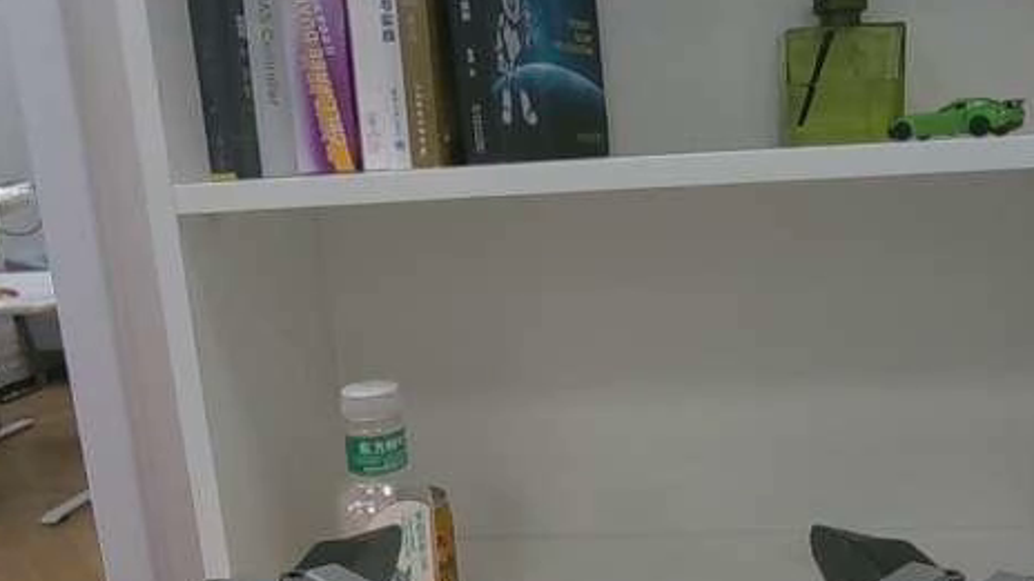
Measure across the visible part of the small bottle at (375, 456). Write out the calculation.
Actual size ≈ 3.6 cm
Endpoints: (348, 459), (405, 453)
Size in pixels = √((405 − 348)² + (459 − 453)²) = 57 px
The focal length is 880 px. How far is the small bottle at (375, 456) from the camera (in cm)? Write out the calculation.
Depth = focal length × actual size ÷ size in pixels = 880 × 3.6 ÷ 57 = 55.6 cm
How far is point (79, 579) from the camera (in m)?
2.34
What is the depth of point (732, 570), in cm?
69.7
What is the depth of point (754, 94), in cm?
68.1
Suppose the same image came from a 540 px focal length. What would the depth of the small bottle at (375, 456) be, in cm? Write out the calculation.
Depth = focal length × actual size ÷ size in pixels = 540 × 3.6 ÷ 57 = 34.1 cm
